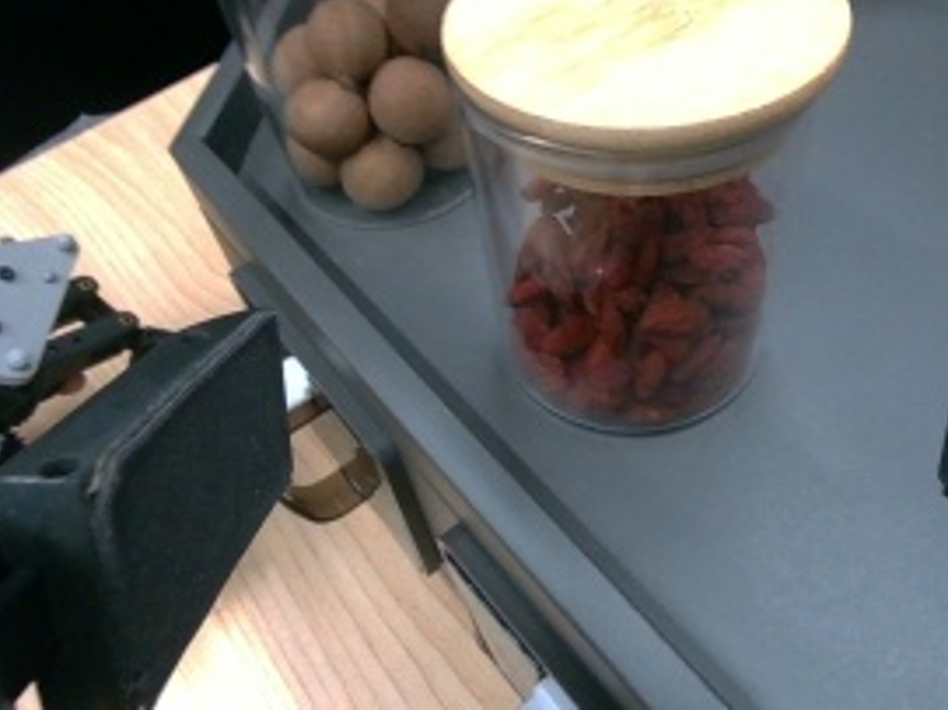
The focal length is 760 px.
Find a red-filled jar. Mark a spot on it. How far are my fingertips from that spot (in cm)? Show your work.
Where the fingertips would meet: at (608, 334), depth ≈ 11.2 cm
Red-filled jar: at (645, 222), depth ≈ 12.5 cm
Forward = object depth − fingertip depth = 12.5 − 11.2 = 1.3 cm
Right of the fingertips ≈ 0.7 cm
Down from the fingertips ≈ -1.8 cm
Distance = √(forward² + right² + down²) = √(1.3² + 0.7² + (-1.8)²) = 2.3 cm
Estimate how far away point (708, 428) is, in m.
0.171
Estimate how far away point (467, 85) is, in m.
0.118
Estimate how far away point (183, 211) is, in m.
0.426
